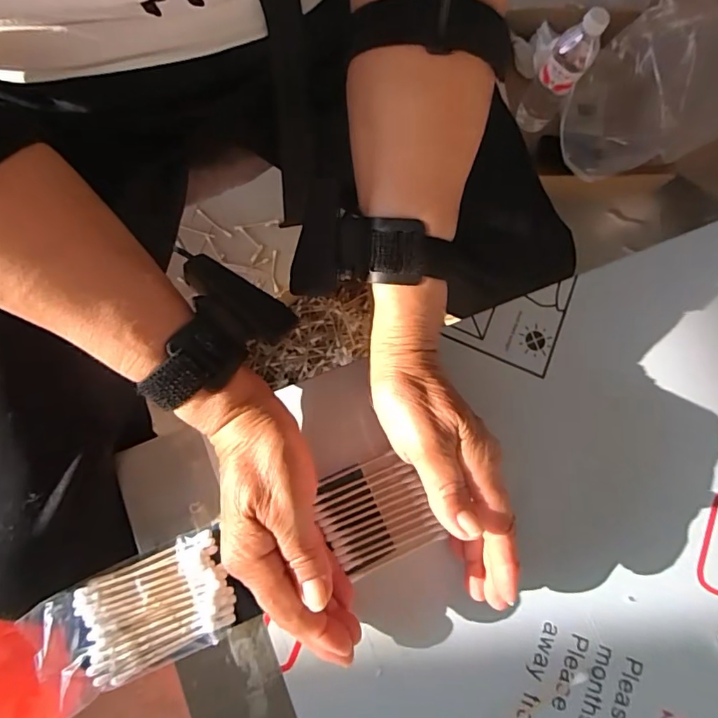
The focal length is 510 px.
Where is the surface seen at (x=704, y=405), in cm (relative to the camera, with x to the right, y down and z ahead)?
(24.5, 3.3, 35.7)

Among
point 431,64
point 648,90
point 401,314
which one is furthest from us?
point 648,90

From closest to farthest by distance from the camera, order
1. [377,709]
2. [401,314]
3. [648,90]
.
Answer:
[401,314] → [377,709] → [648,90]

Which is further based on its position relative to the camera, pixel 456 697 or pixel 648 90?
pixel 648 90

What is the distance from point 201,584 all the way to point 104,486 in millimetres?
85

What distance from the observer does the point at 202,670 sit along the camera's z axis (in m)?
0.306

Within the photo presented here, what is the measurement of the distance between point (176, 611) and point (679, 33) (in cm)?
108.6

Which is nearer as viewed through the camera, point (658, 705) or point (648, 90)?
point (658, 705)

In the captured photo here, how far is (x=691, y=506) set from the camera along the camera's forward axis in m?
0.345

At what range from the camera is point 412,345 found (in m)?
0.282

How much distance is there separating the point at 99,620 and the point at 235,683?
8.8 centimetres

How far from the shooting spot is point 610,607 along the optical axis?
328mm

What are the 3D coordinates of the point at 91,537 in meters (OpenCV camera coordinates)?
(-0.166, 0.110, 0.316)

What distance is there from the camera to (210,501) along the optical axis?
325 millimetres

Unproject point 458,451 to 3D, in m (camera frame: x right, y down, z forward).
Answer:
(0.052, 0.048, 0.265)

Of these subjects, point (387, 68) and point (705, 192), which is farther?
point (705, 192)

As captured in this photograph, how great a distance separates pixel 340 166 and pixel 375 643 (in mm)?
327

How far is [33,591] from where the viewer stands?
28.8 centimetres

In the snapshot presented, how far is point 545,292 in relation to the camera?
36.7 centimetres

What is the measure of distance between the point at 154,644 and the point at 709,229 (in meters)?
0.476

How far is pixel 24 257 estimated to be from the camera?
0.713ft

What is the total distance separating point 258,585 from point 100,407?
0.147 meters

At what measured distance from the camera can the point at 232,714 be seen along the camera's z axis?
0.991 ft
